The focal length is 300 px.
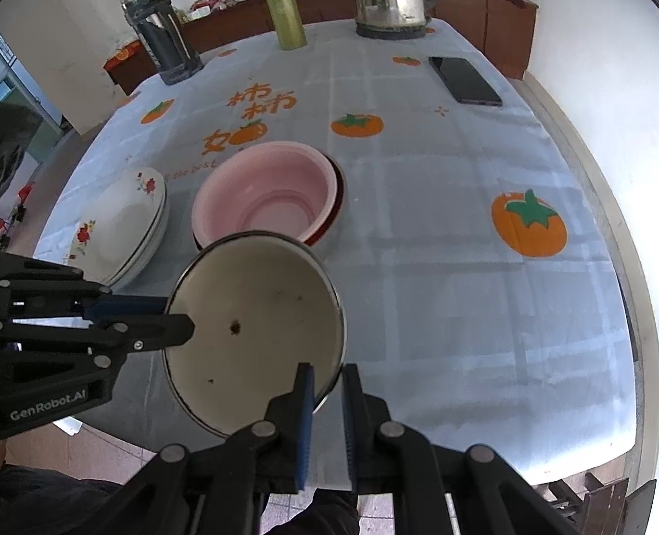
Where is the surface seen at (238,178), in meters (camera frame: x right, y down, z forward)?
(-0.080, -0.081, 0.246)

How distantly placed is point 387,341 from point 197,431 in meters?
0.17

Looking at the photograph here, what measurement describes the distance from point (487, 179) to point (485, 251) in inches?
3.57

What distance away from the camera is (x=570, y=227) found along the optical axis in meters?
0.23

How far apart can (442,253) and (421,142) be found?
148 millimetres

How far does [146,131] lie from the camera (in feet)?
1.53

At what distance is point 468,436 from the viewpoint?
16.8 centimetres

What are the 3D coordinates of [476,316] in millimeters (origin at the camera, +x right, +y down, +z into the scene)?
(116, 36, 208)

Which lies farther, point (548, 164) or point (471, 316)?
point (548, 164)

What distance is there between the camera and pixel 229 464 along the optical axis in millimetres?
58

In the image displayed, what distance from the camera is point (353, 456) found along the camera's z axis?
7.0 centimetres

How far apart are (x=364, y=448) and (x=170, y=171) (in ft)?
1.40

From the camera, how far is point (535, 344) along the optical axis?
7.40 inches

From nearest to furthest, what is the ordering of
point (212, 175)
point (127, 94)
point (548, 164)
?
point (212, 175)
point (548, 164)
point (127, 94)

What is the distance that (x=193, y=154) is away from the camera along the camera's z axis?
37.4cm

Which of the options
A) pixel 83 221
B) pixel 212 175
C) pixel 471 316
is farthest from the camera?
pixel 83 221

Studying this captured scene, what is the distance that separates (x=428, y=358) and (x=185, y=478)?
18.4cm

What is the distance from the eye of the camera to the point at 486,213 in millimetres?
249

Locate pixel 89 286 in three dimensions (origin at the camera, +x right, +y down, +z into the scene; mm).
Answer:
(-131, 6, 122)

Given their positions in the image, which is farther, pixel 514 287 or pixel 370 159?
pixel 370 159

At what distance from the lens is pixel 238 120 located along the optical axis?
391 mm

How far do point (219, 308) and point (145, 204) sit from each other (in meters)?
0.24
